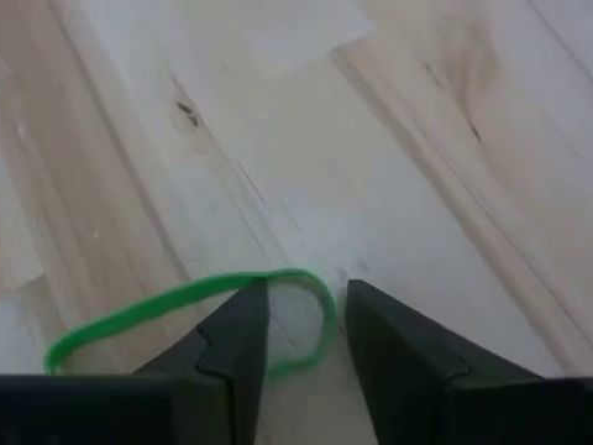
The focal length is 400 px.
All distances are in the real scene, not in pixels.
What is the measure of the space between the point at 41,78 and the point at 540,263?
165 mm

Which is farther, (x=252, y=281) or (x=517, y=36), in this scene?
(x=517, y=36)

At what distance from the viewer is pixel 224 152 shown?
0.122m

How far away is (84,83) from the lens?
0.418 feet

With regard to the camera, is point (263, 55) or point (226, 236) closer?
point (226, 236)

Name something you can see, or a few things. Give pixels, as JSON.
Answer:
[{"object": "green band", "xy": [182, 314]}]

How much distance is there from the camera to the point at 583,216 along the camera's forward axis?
123 millimetres

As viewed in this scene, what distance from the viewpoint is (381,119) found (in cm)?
13.0

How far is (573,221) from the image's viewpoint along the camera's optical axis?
12.2 centimetres

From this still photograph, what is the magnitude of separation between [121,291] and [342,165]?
0.242ft

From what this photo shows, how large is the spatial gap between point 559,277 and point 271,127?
0.307ft

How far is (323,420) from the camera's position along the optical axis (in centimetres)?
10.0

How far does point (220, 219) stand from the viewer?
11.5 centimetres

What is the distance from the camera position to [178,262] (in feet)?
0.363

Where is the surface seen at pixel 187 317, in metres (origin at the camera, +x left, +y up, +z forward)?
(0.030, -0.025, 0.106)

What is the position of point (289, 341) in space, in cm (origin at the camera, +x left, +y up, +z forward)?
(0.2, -3.1, 10.6)
